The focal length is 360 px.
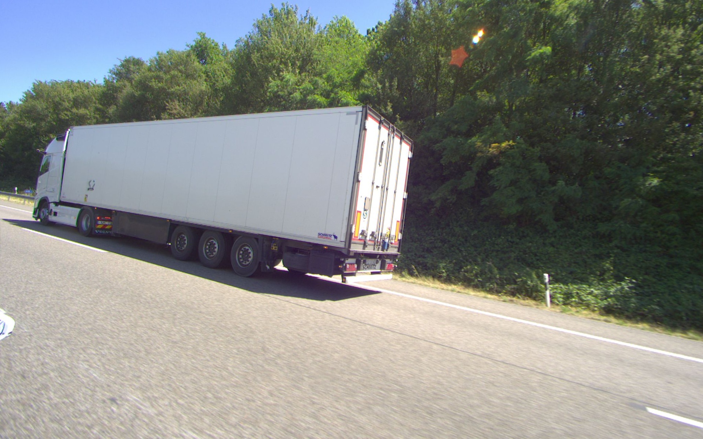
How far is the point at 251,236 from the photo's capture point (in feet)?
29.1

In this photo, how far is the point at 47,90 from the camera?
44.0 meters

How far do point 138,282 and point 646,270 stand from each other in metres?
15.8

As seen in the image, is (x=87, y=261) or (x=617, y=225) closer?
(x=87, y=261)

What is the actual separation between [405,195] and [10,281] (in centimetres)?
709

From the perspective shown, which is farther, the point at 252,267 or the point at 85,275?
the point at 252,267

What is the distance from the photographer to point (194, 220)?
995 cm

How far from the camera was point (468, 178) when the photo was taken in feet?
50.6

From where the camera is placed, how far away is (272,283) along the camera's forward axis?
850 cm

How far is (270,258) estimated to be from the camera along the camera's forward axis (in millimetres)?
8668

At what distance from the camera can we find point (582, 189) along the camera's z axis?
15.4 metres

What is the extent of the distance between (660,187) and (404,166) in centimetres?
1173

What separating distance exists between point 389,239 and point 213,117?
605 cm

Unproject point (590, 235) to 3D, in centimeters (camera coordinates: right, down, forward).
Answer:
(954, 23, 1455)

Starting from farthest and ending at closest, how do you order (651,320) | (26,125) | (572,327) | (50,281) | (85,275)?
1. (26,125)
2. (651,320)
3. (572,327)
4. (85,275)
5. (50,281)

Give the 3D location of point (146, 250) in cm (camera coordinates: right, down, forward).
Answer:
(-685, 67, 1197)

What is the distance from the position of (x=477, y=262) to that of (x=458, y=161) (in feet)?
18.7

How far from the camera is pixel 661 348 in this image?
23.7 ft

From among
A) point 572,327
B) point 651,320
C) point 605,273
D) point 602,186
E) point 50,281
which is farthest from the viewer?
point 602,186

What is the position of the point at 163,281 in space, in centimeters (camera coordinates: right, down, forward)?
(-384, 101, 730)

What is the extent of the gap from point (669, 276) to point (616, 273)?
165 cm

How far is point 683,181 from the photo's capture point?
1319 cm

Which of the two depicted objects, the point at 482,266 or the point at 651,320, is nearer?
the point at 651,320
